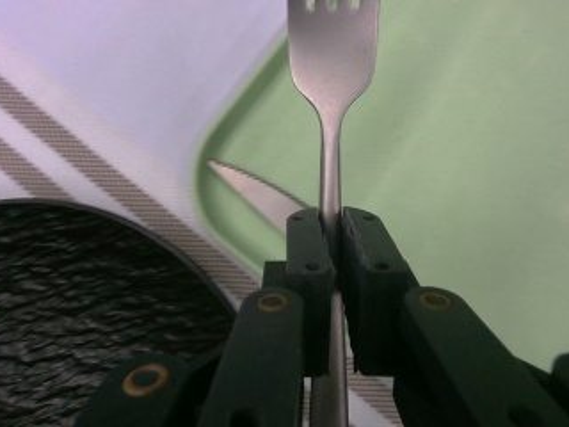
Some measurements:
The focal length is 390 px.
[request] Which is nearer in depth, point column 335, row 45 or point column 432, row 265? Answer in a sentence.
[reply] Measured from the camera, the closer of point column 335, row 45 and point column 432, row 265 is point column 335, row 45.
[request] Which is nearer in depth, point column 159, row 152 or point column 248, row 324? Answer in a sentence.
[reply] Measured from the camera, the closer of point column 159, row 152 and point column 248, row 324 is point column 248, row 324.
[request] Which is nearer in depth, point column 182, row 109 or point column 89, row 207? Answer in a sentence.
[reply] Measured from the camera, the closer of point column 182, row 109 and point column 89, row 207 is point column 89, row 207.
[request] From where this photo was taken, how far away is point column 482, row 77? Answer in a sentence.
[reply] The depth of point column 482, row 77 is 176 millimeters.
